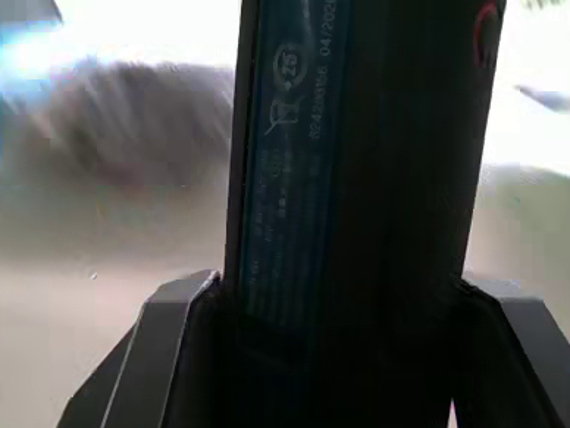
I want to know how far point column 404, row 16 is from point column 72, row 405. (in millimetres) Roughly is fine.
57 millimetres
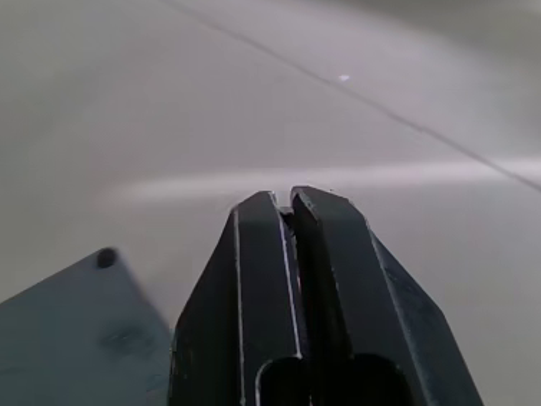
I want to know how far point column 220, row 16 is from point column 405, row 126. (in millimetres) Roughly is fine.
164 millimetres
